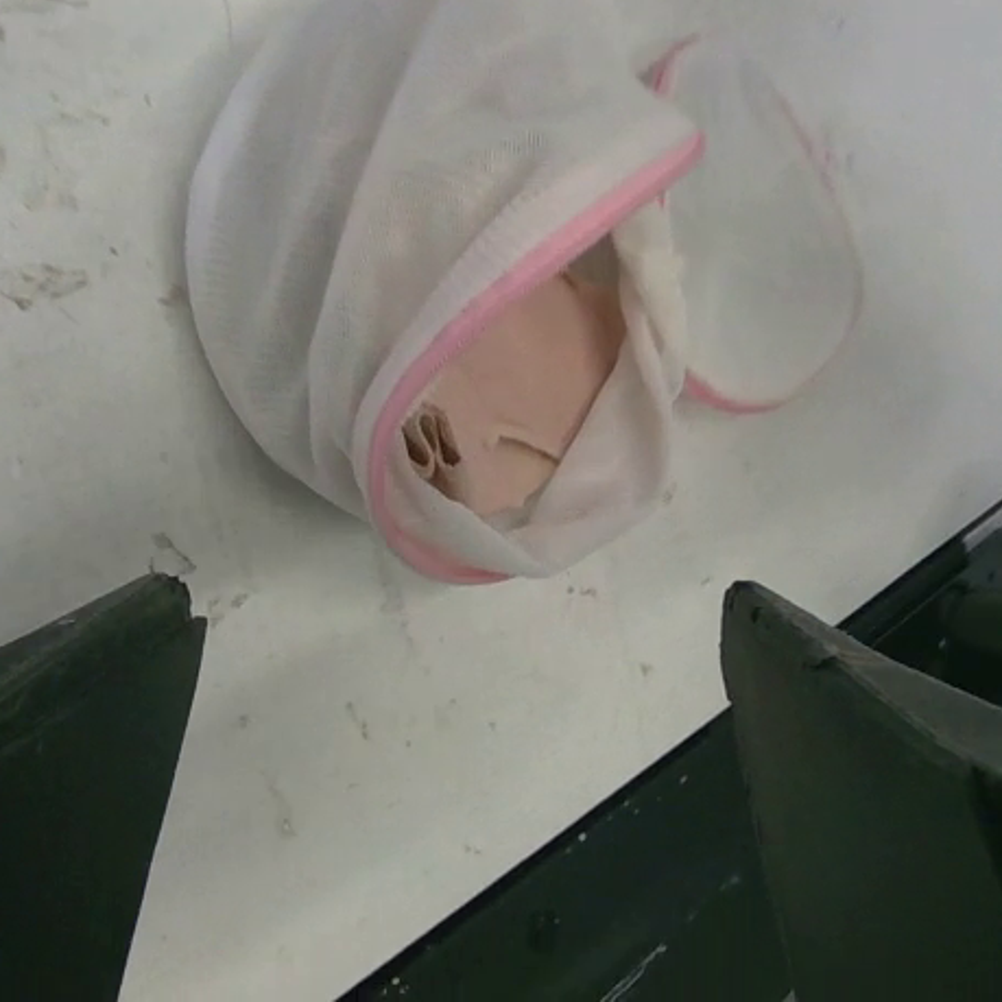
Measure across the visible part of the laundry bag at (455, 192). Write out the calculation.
Physical size ≈ 16.0 cm
Edges: (307, 12), (671, 453)
Size in pixels = √((671 − 307)² + (453 − 12)²) = 572 px
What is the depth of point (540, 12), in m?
0.217
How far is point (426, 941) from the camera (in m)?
0.310
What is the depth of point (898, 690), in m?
0.095
